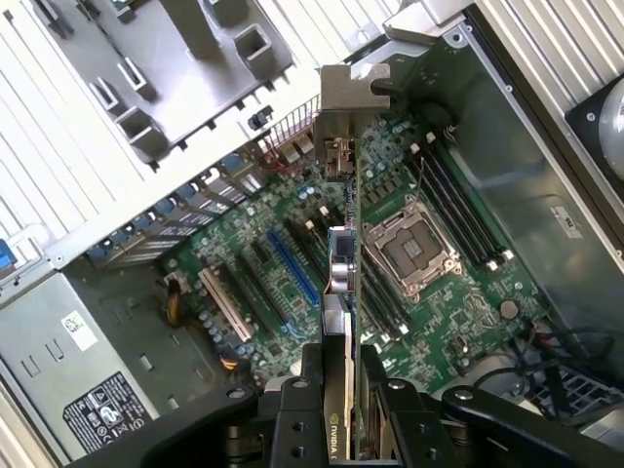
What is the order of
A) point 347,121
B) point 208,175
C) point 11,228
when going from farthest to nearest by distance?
1. point 11,228
2. point 208,175
3. point 347,121

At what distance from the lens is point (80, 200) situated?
16.93 inches

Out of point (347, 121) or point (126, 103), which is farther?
point (126, 103)

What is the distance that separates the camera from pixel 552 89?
436 mm

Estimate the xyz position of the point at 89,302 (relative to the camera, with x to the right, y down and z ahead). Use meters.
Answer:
(-0.158, 0.046, 0.270)

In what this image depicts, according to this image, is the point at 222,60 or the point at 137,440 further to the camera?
the point at 222,60

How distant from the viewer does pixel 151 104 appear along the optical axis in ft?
1.398

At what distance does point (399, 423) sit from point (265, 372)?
33.9 cm

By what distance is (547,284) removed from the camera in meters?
0.394

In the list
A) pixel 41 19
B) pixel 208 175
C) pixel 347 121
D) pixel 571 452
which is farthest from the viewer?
pixel 41 19

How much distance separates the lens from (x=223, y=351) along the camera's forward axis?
1.328 ft

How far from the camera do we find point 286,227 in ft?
1.328

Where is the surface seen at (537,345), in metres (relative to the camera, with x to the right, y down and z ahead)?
(0.247, 0.118, 0.419)

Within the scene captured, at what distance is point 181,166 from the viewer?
262 mm

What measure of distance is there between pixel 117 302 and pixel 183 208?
0.302 feet

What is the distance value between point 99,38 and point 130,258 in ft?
0.876

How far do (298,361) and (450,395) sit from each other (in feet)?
1.030

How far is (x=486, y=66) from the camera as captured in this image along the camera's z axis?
0.868 ft

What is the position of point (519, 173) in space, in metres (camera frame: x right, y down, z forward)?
(0.171, -0.054, 0.318)

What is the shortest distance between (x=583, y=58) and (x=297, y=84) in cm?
37.9

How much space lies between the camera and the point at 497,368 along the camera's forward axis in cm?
41.9

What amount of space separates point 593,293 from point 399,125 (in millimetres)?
238

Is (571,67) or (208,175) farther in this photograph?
(571,67)
